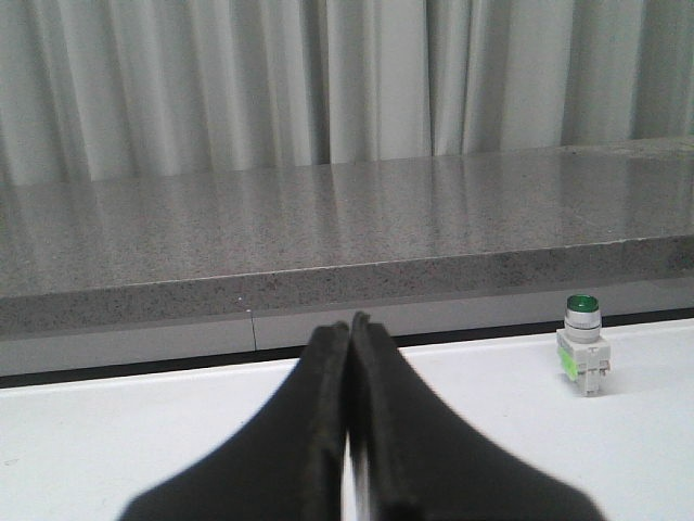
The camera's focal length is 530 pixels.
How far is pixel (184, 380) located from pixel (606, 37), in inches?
~43.9 in
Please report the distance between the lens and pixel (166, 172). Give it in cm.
~113.2 cm
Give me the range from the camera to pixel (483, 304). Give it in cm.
~54.6 cm
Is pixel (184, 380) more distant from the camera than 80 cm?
no
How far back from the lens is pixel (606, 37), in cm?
~115.8 cm
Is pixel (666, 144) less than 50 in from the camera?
yes
